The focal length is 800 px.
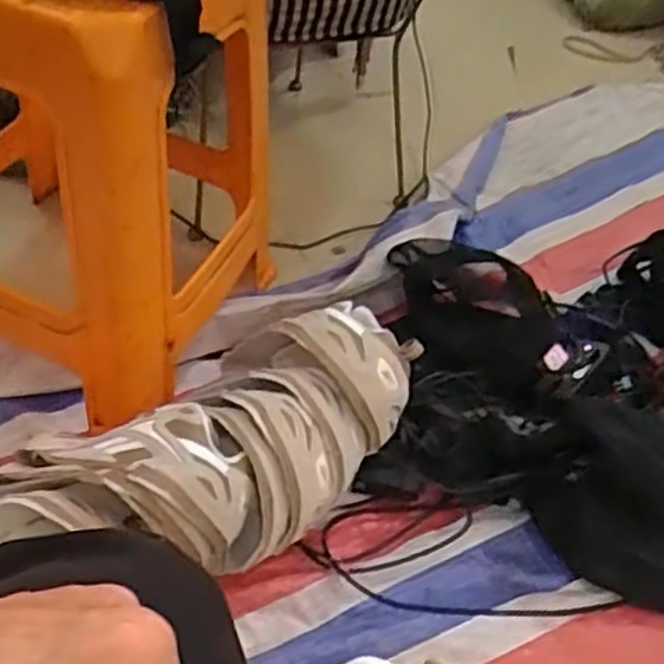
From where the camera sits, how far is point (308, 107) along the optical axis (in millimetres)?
1458

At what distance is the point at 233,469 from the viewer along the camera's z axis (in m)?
0.741

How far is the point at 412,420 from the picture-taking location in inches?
36.83

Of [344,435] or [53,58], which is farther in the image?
[344,435]

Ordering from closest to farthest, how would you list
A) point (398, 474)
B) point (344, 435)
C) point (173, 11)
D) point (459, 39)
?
point (173, 11)
point (344, 435)
point (398, 474)
point (459, 39)

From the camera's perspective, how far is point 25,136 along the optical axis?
1.078 meters

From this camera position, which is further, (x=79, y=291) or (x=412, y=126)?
(x=412, y=126)

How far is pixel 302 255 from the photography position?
46.45 inches

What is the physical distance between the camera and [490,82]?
1635mm

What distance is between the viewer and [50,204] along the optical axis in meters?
1.150

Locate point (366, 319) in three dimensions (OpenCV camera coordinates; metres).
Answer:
(0.035, -0.014, 0.861)

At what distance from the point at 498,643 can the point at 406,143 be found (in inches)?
33.09

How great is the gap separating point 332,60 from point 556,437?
91.2 cm

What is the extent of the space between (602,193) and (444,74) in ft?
1.283

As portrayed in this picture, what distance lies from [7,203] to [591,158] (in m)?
0.967

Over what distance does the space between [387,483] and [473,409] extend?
13.1 centimetres

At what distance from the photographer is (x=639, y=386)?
40.32 inches

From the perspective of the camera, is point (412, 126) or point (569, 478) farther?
point (412, 126)

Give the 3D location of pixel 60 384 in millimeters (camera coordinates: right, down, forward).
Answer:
(-320, 62, 913)

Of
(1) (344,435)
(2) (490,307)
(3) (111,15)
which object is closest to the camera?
(3) (111,15)

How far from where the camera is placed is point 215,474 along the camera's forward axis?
0.708m

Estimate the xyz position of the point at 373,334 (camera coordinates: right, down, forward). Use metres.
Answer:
(0.041, 0.003, 0.835)

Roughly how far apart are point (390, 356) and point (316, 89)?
0.802 meters
